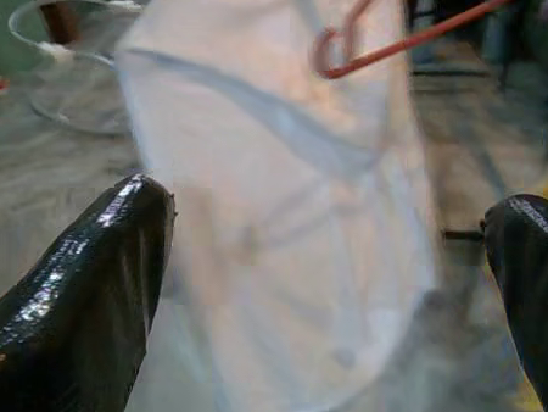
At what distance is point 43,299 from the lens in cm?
6.3

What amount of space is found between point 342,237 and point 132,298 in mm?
613

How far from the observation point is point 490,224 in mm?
101

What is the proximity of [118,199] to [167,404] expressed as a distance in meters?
0.93

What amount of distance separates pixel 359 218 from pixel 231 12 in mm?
334

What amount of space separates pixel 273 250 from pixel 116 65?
29.1cm

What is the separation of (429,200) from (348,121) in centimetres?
24.3

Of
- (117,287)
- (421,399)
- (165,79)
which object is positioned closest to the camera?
(117,287)

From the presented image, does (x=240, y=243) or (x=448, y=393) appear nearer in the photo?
(x=240, y=243)

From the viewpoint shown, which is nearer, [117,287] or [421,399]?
[117,287]

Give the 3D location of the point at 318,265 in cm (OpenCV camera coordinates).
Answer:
(6.1, 8.0, 67.0)

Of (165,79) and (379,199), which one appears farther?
(379,199)

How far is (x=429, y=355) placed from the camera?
922 millimetres

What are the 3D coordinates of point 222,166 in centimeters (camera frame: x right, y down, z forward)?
(-5.6, -4.3, 53.8)

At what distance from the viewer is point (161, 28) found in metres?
0.45

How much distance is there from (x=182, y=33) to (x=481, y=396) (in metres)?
0.77

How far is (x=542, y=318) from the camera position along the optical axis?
8.1 centimetres

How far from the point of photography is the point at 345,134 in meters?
0.59

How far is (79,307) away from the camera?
65mm

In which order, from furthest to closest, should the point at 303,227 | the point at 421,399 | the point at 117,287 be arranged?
the point at 421,399
the point at 303,227
the point at 117,287

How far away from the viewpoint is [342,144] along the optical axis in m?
0.60

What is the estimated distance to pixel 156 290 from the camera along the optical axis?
8.9cm

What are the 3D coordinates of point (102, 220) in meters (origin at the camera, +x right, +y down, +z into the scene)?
(-0.027, 0.002, 0.079)
